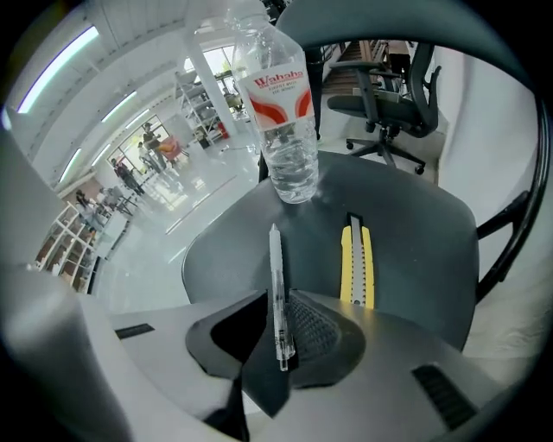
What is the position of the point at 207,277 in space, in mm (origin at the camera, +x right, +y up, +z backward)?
(-91, -72, -152)

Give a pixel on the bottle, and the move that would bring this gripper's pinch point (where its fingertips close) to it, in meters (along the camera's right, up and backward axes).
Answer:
(286, 121), offset (0.014, 0.140, 0.011)

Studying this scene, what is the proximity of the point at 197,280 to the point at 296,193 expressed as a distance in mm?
177

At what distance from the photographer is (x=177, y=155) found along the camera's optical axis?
9.345 ft

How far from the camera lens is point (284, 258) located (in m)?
0.14

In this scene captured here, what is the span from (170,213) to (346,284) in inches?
77.75

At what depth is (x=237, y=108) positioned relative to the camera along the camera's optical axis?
2.41 metres

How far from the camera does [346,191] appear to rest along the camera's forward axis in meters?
0.18

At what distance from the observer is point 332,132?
4.026 feet

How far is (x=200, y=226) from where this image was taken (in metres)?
1.10

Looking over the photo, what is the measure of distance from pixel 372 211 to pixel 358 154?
2.832 ft

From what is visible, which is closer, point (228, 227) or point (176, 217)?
point (228, 227)

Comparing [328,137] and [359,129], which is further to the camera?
[328,137]

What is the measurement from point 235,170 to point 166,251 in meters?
1.20

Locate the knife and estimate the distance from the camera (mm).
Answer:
(357, 262), 98 mm

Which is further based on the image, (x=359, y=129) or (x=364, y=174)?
(x=359, y=129)

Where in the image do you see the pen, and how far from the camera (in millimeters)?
(278, 293), 115 millimeters

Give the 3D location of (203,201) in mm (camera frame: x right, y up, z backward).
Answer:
(-821, 237, -1323)

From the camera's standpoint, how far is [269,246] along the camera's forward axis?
0.513 ft

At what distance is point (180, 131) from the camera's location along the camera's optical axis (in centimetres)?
262.2
